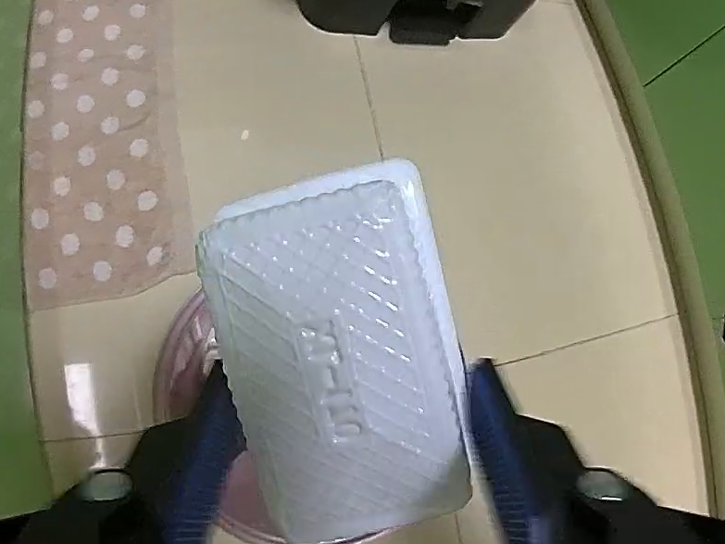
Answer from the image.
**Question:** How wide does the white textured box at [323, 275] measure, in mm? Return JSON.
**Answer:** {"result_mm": 42}

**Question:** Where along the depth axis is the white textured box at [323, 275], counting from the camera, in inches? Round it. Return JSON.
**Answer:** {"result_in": 4}

